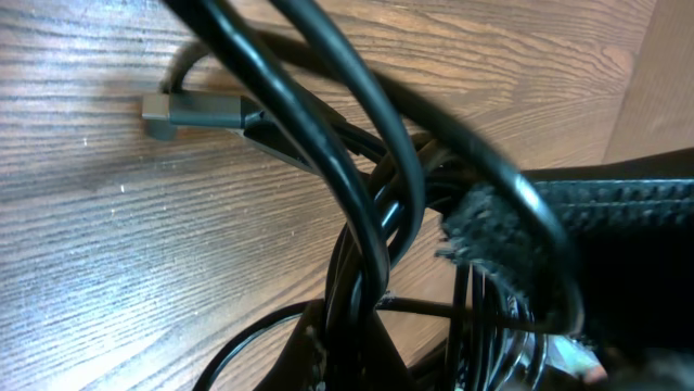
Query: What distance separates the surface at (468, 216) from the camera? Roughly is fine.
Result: Maybe 0.08 m.
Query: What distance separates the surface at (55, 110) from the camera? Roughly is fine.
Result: Maybe 0.12 m.
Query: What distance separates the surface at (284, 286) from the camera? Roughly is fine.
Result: Maybe 0.23 m.
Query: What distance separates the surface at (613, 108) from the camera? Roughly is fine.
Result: Maybe 0.69 m.
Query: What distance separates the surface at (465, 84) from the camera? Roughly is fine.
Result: Maybe 0.30 m.
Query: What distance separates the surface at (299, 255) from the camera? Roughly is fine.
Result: Maybe 0.23 m.
